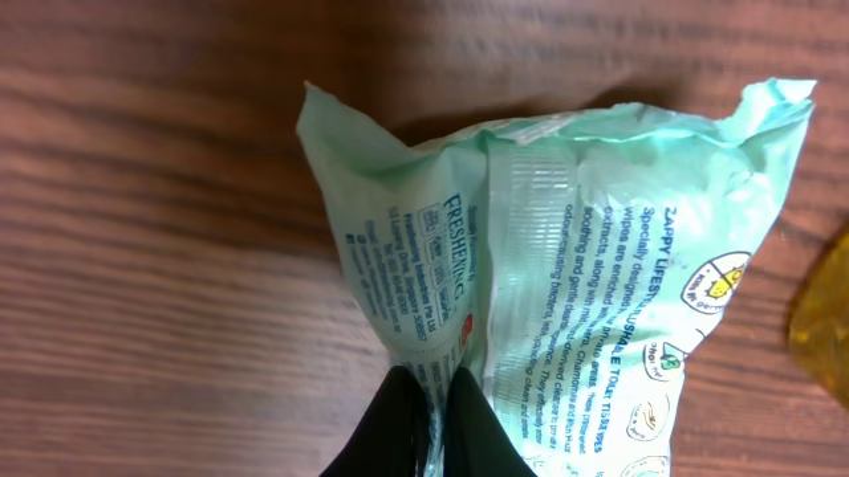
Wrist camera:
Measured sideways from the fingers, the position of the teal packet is 2.6 centimeters right.
